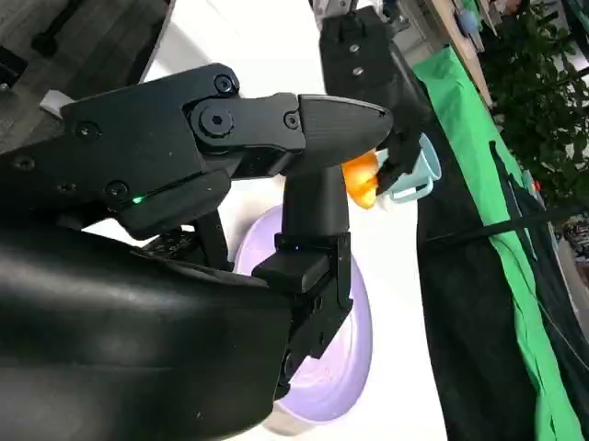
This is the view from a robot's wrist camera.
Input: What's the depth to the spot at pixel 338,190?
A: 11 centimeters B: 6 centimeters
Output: A: 11 centimeters
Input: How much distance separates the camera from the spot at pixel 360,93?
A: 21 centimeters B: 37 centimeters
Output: A: 21 centimeters
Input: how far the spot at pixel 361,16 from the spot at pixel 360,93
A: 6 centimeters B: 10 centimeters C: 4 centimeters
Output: A: 6 centimeters
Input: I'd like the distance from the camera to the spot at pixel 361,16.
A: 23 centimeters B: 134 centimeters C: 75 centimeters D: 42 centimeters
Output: A: 23 centimeters
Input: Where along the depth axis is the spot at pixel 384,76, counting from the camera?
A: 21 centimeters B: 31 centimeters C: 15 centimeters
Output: A: 21 centimeters
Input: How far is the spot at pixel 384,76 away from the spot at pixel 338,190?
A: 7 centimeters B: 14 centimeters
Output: B: 14 centimeters
